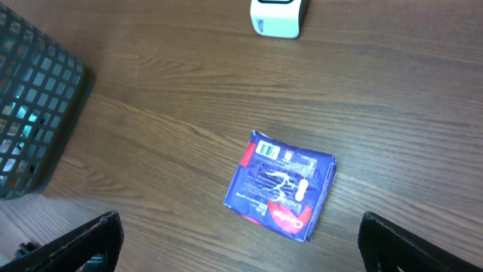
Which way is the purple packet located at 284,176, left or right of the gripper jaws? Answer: Right, no doubt.
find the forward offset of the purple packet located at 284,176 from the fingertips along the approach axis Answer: 8.2 inches more.
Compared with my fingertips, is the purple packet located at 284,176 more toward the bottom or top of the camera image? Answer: The purple packet located at 284,176 is nearer the top of the camera image than the fingertips.
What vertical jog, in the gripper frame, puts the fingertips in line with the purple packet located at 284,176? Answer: Move 4.7 inches down.
